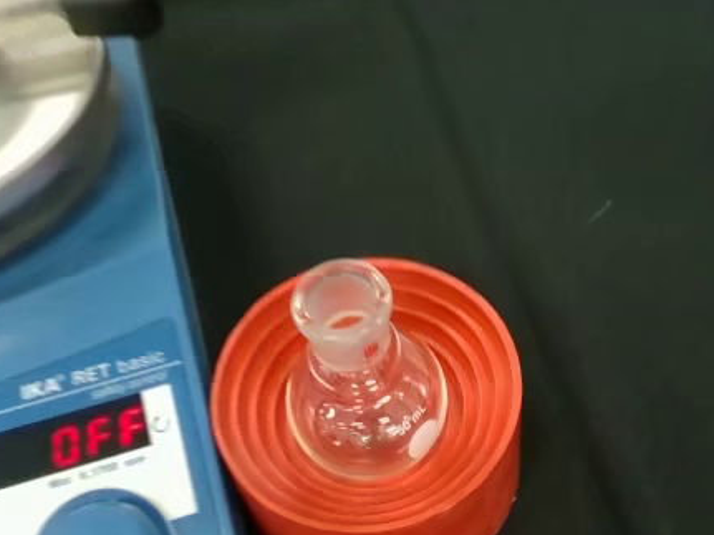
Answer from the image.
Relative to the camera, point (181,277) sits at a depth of 330 mm.
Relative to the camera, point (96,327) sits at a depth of 315 mm.
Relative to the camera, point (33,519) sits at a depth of 294 mm.
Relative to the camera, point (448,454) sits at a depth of 296 mm.
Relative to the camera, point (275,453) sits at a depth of 304 mm.
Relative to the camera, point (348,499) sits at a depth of 289 mm.
